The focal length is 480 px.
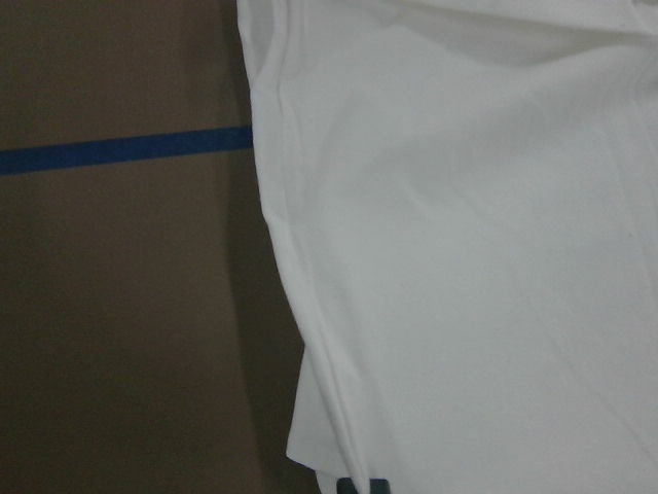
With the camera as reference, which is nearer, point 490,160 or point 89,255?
point 89,255

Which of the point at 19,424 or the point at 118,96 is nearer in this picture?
the point at 19,424

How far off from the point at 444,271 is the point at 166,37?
0.520 ft

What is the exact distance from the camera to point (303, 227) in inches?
7.80

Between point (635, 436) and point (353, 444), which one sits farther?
point (635, 436)

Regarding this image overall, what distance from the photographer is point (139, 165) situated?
199 mm

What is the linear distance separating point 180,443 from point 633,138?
0.246m

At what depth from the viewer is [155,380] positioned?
188mm

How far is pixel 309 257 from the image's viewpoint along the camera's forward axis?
0.196m

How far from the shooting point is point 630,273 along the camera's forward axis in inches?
8.71

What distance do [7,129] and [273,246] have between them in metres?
0.119

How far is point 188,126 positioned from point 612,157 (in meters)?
0.197

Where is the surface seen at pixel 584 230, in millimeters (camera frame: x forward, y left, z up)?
(222, -119, 9)

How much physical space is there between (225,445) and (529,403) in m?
0.129

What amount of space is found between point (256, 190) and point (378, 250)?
2.29 inches

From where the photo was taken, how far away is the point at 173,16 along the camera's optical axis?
0.209 metres

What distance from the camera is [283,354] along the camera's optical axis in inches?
7.66

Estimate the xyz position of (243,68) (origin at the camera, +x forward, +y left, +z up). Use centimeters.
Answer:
(20.9, 3.8, 7.9)

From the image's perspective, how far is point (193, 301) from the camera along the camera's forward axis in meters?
0.193

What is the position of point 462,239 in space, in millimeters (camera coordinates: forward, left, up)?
(214, -59, 5)

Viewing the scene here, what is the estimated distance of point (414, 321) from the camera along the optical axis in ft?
0.670
